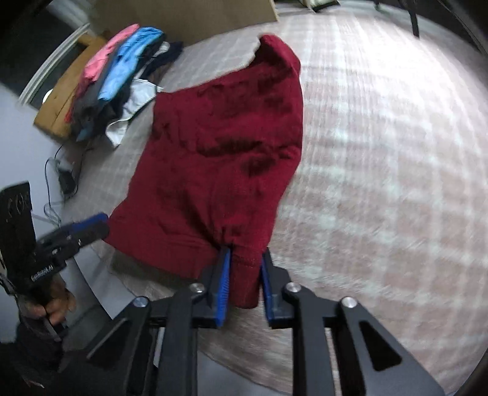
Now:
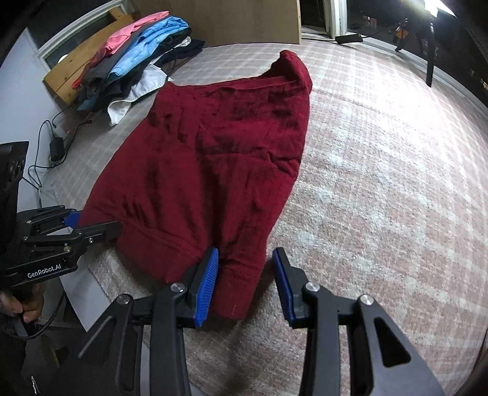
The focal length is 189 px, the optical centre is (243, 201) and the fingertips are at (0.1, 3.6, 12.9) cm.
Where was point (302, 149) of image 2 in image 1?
[301, 132]
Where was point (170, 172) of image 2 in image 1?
[178, 180]
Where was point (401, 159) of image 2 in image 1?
[407, 121]
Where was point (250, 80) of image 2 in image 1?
[237, 72]
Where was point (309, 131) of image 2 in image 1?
[309, 111]
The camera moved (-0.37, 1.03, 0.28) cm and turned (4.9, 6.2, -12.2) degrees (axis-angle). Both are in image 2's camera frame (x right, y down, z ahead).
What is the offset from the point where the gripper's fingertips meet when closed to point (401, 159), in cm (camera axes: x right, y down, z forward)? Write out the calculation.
Match in image 1: (407, 121)
Lens distortion: too large to triangulate
Depth by eye ≈ 13.9 cm
Right of the camera ≈ 16.2 cm
Down from the camera ≈ -4.3 cm
Offset = (right, down, depth) - fingertips = (16.2, -4.3, 13.9) - (0.1, 3.6, 12.9) = (16.1, -7.9, 1.0) cm
Is that point where the fingertips would close? no
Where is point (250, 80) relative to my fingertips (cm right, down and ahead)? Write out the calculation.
Match in image 1: (237, 72)
Lens distortion: too large to triangulate
Depth by eye ≈ 18.7 cm
Right of the camera ≈ 0.8 cm
Down from the camera ≈ -14.0 cm
Offset = (right, down, depth) - fingertips = (0.8, -14.0, 18.7) - (0.1, 3.6, 12.9) = (0.7, -17.6, 5.8) cm
Is that point where the fingertips would close? no
